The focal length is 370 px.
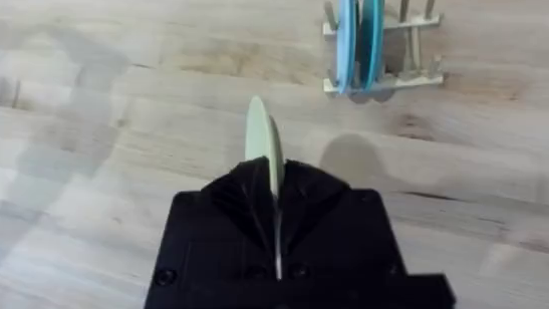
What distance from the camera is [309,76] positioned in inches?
17.35

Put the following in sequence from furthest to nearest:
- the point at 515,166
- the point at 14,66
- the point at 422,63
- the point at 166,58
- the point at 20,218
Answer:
1. the point at 14,66
2. the point at 20,218
3. the point at 166,58
4. the point at 422,63
5. the point at 515,166

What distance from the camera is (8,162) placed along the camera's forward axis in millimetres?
552

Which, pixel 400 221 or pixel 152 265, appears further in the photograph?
pixel 152 265

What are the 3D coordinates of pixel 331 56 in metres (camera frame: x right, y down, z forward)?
(0.069, -0.118, 0.436)

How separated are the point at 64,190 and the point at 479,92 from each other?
0.542 metres

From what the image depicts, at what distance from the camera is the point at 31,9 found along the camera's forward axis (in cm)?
57.6

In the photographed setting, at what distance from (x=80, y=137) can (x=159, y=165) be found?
0.136 m

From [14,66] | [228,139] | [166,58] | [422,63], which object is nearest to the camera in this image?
[422,63]

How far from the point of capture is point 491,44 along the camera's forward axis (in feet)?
1.280

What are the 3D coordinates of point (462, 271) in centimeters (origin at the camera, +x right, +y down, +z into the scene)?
(19.0, 11.8, 37.7)

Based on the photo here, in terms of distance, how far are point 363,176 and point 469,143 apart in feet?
0.373

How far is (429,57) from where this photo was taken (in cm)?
40.6

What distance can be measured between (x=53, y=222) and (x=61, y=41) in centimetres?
27.0

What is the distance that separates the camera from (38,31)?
22.32 inches

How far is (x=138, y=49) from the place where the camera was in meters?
0.512

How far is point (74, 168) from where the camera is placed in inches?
20.40

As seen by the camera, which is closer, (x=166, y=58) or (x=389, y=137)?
(x=389, y=137)

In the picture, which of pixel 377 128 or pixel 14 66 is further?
pixel 14 66

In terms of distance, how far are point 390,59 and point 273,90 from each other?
0.142 m

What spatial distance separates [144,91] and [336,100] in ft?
0.865

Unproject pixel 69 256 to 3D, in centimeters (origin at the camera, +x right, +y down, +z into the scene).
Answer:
(-27.8, 13.8, 50.3)

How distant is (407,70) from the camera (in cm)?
40.0
